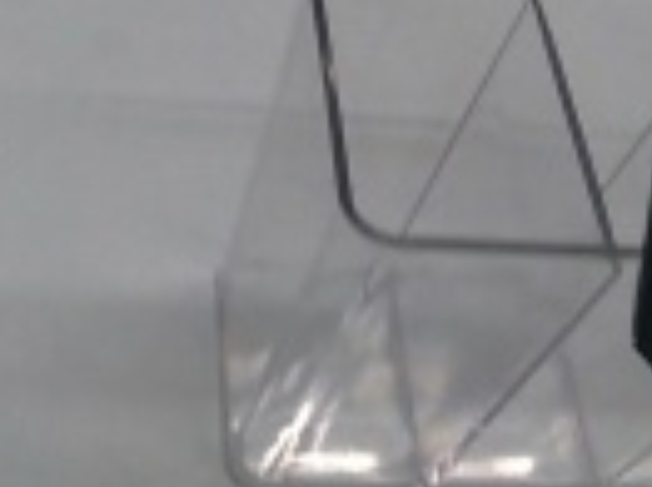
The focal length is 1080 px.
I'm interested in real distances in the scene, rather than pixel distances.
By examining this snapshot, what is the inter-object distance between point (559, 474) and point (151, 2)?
0.558 ft

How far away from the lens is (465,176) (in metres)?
0.243

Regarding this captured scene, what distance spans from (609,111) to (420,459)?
0.083 m

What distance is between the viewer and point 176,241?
0.267m

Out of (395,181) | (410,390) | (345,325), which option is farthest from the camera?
(395,181)

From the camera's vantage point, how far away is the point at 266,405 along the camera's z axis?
21.8 centimetres

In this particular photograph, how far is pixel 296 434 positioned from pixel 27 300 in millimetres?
73

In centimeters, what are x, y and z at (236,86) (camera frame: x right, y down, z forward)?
(-2.6, -4.4, 30.0)

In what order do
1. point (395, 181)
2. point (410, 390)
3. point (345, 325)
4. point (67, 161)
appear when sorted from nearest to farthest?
point (345, 325), point (410, 390), point (395, 181), point (67, 161)

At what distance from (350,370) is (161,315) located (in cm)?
7.9

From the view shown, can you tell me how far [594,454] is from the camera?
24.8 centimetres

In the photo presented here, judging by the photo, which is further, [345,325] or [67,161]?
[67,161]

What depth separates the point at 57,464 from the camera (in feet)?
0.755

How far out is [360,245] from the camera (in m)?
0.156

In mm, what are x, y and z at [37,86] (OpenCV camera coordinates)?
(-78, -42, 283)

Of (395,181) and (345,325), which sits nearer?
(345,325)

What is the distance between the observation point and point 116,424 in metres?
0.238

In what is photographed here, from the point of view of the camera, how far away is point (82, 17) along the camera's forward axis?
300 millimetres

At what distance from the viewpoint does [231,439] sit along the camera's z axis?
24.3 centimetres

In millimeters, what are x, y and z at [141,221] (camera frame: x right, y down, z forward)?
(-47, -6, 269)

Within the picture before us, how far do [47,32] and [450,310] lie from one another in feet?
0.559

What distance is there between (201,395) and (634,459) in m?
0.101
